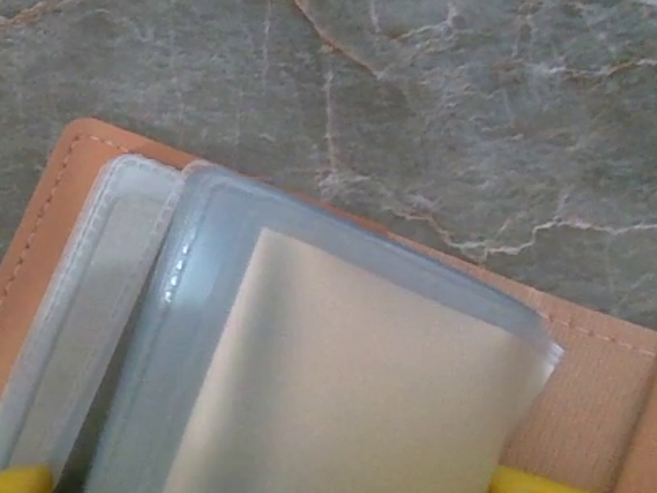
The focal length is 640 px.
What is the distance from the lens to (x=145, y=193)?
0.345ft

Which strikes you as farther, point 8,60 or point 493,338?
point 8,60

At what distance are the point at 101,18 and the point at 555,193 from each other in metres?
0.085

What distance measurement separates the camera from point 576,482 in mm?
100

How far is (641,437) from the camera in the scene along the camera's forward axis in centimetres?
10.0

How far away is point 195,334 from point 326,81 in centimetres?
5.0

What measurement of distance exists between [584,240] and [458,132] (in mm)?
26

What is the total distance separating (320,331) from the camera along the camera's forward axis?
0.088 m

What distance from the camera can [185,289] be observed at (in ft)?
0.291

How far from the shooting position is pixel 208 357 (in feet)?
0.283

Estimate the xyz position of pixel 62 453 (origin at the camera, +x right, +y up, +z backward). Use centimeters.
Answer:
(-4.3, -3.3, -9.7)

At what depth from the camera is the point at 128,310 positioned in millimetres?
101

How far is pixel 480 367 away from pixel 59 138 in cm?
8.1

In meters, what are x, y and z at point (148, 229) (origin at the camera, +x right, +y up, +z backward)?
(-0.030, 0.003, -0.104)

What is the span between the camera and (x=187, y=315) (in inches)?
3.46

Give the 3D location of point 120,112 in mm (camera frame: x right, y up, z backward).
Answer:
(-37, 24, -111)

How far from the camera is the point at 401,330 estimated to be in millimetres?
89

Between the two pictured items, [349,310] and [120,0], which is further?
[120,0]

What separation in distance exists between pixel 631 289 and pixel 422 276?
36 mm
